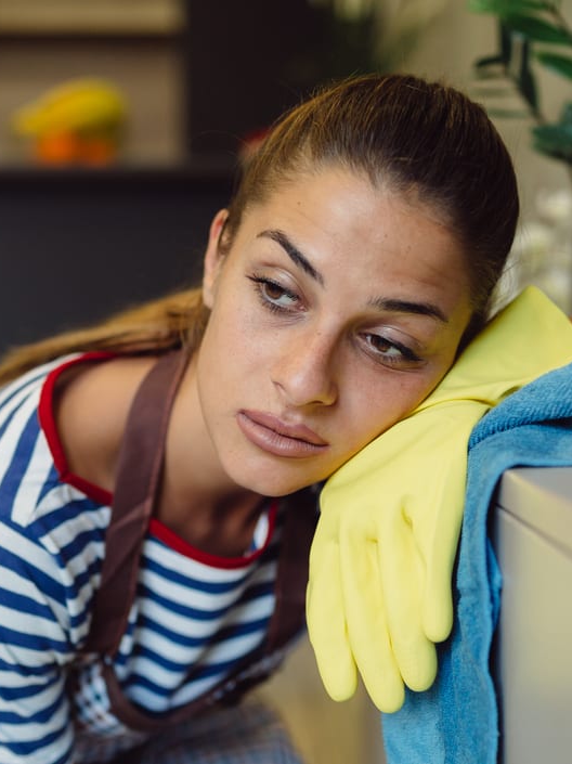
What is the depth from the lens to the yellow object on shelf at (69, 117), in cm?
255.5
